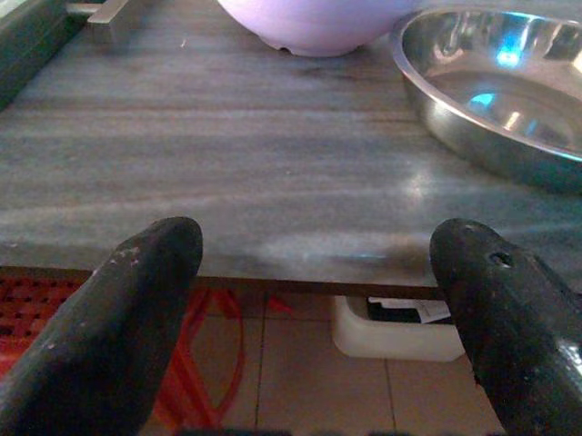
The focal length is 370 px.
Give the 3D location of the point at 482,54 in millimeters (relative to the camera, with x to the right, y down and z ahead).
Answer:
(102, -90, 199)

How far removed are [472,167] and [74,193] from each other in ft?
0.510

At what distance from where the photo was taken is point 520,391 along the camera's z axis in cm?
6.5

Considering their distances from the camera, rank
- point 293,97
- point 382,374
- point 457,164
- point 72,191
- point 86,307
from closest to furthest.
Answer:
point 86,307, point 72,191, point 457,164, point 293,97, point 382,374

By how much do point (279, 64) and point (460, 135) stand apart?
10.7 cm

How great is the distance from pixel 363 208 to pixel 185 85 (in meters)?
0.114

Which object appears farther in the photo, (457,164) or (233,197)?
(457,164)

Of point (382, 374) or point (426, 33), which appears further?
point (382, 374)

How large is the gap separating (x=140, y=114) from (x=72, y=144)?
0.032 m

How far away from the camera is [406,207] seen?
0.429 feet

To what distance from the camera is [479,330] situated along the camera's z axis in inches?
2.99

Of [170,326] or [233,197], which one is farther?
[233,197]

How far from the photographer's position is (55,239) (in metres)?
0.115

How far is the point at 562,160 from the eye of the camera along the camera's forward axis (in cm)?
12.3

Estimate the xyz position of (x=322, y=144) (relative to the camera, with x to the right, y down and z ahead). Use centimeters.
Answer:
(1.2, -3.2, 16.1)

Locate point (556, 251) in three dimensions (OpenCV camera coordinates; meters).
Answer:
(0.094, 0.011, 0.131)

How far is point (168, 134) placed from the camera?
0.521 ft

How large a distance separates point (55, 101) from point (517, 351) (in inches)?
7.72

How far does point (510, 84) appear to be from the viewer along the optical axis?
7.76 inches

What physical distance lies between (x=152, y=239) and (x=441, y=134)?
0.127 metres

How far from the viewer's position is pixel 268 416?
0.741m

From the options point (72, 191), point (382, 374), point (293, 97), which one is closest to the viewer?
point (72, 191)

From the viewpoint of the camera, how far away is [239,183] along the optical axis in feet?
0.444
